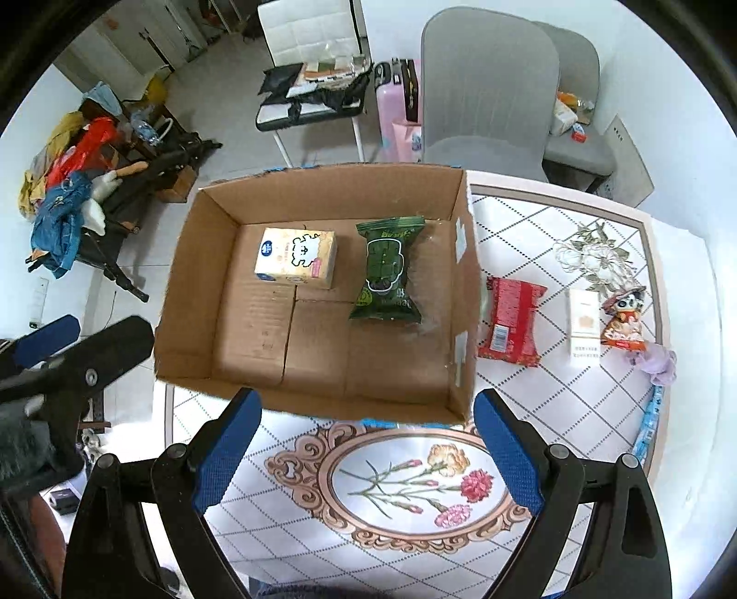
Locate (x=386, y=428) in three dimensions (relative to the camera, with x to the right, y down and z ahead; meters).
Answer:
(0.026, 0.143, 0.331)

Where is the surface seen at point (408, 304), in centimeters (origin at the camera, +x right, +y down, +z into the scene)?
(4.8, -1.0, 31.7)

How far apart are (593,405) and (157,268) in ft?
6.435

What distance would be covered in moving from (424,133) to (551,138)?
1.581ft

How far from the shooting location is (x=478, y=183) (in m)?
0.379

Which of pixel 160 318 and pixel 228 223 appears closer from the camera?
pixel 160 318

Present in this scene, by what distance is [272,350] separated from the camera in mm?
363

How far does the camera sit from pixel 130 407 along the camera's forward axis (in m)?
1.224

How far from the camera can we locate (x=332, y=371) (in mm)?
347

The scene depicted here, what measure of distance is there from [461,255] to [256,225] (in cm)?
30.9

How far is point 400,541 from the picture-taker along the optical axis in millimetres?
293

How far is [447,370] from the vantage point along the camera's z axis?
1.068 feet

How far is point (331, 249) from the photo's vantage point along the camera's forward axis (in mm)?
341

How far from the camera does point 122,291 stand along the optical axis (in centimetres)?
138.9

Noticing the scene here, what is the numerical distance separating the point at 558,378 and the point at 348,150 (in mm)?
1425

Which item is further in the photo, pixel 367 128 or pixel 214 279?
pixel 367 128

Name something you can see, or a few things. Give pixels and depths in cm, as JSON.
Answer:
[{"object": "cardboard box", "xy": [465, 295], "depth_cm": 27.6}, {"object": "red packet", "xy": [509, 322], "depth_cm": 31.0}]

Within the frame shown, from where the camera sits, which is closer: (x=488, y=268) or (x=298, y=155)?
(x=488, y=268)
